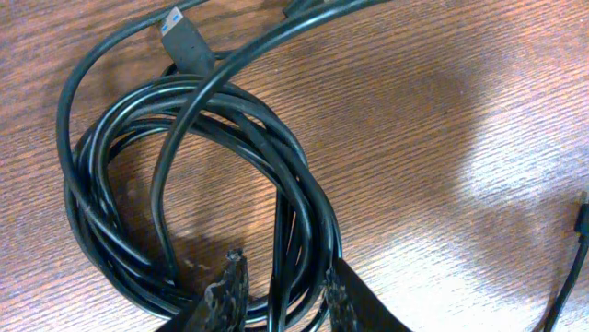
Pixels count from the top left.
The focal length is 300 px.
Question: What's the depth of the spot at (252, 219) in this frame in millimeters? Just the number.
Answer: 135

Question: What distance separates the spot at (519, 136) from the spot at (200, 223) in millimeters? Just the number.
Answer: 164

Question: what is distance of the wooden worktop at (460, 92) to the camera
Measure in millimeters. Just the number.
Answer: 148

